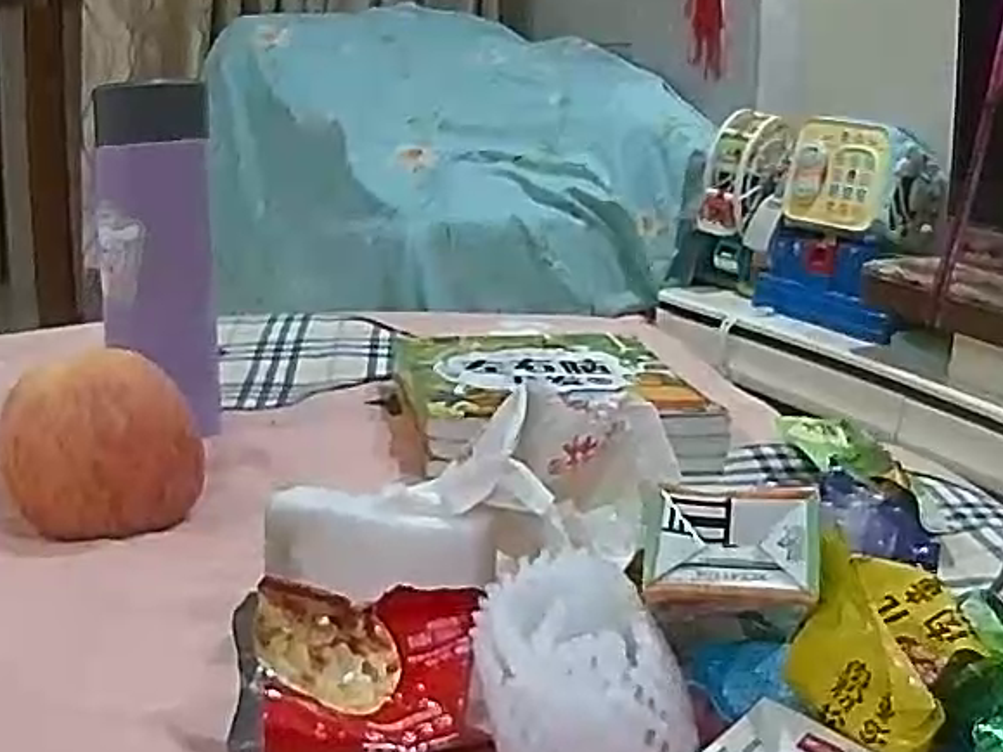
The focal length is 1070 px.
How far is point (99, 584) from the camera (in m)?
0.409
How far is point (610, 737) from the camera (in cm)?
26.5
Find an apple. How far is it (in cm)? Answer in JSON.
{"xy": [103, 446], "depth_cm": 43.9}
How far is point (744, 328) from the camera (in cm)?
167.7
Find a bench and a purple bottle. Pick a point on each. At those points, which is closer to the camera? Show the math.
Bench: at (142, 737), depth: about 31.8 cm
Purple bottle: at (155, 252), depth: about 52.8 cm
Compare the depths: 31.8 < 52.8
Closer to the camera: bench
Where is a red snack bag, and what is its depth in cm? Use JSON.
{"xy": [359, 685], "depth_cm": 30.1}
